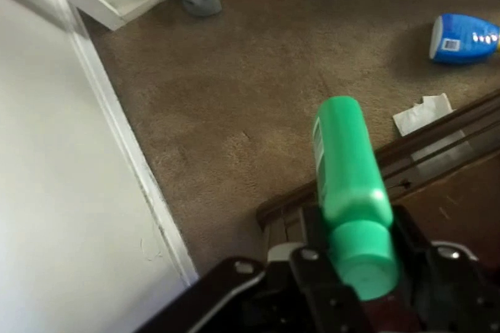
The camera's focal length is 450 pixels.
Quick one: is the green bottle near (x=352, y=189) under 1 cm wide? no
